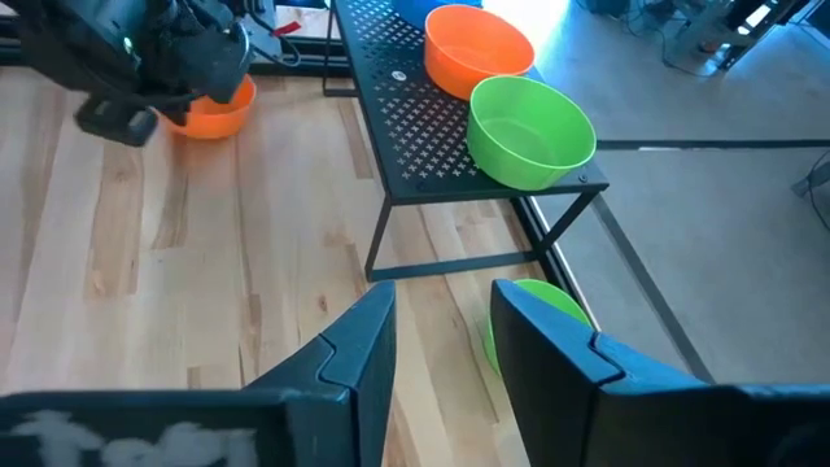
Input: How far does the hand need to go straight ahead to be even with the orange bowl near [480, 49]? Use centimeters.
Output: 41.2 cm
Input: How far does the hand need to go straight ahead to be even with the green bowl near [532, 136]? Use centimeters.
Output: 33.4 cm
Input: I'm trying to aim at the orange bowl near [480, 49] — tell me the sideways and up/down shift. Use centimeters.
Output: right: 6.3 cm / up: 7.9 cm
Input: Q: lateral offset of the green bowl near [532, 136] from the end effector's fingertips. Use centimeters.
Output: right: 10.8 cm
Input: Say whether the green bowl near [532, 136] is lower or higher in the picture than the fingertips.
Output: higher
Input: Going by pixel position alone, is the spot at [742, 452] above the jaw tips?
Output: no
